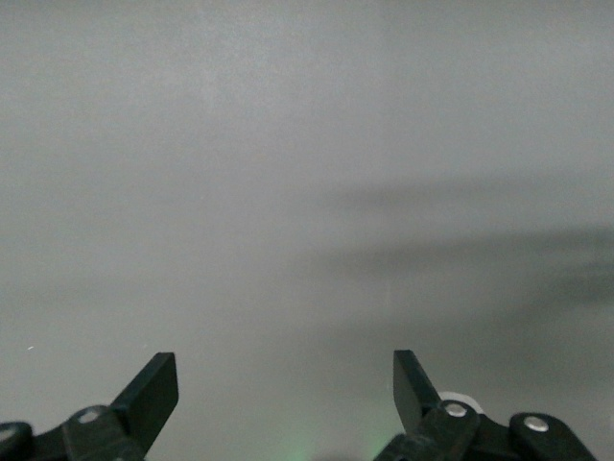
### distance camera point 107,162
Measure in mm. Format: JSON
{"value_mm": 491}

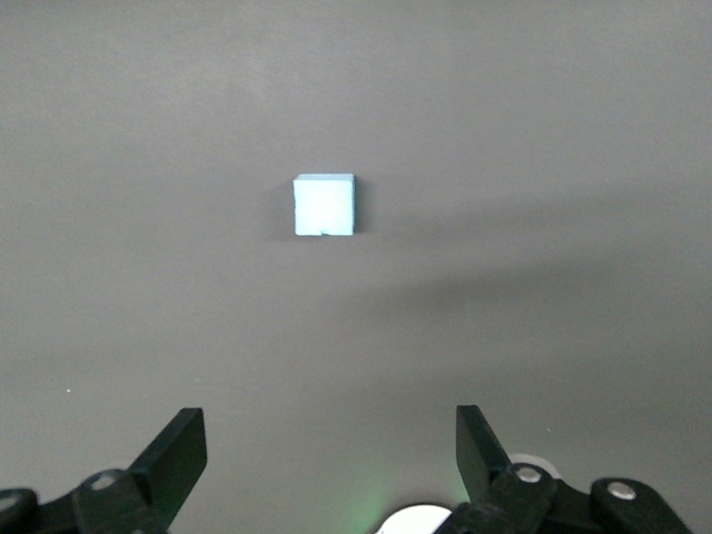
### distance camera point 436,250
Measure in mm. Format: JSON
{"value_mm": 528}

